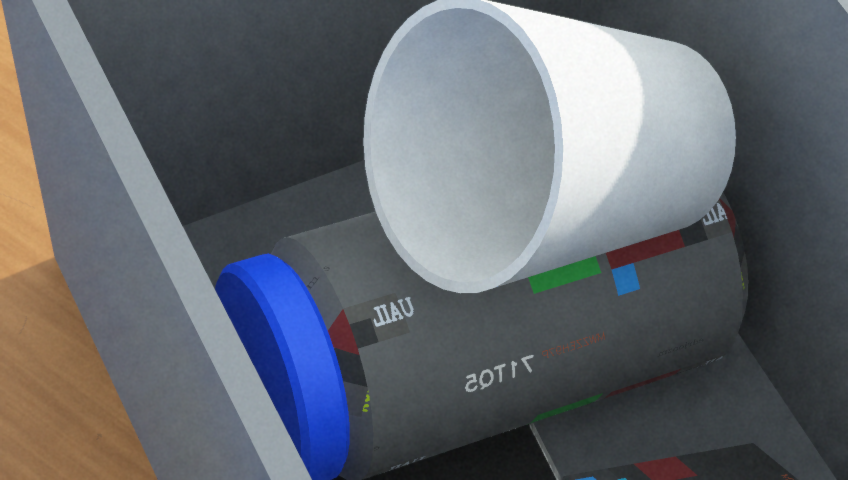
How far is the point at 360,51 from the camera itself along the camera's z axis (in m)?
0.692

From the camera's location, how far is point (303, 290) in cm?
60.1

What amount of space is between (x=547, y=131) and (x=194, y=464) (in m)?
0.142

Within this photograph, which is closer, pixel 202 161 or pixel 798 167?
pixel 798 167

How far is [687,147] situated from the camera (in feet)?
1.897

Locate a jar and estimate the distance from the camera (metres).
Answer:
(469,359), 0.607 metres

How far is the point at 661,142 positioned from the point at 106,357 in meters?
0.208

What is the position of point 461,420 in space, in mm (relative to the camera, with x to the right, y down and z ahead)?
(11, 52, 616)

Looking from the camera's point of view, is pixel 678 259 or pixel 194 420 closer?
pixel 194 420

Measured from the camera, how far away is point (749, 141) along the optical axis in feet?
2.104

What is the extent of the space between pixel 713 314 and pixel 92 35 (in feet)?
0.664

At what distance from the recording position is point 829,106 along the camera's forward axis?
23.09 inches

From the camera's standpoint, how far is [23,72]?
62.3 cm

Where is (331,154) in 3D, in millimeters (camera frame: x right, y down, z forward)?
(-32, -29, 728)

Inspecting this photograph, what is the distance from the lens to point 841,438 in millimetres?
655

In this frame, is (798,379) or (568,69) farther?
(798,379)

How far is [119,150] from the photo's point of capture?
0.528 m

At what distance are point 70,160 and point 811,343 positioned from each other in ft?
0.754
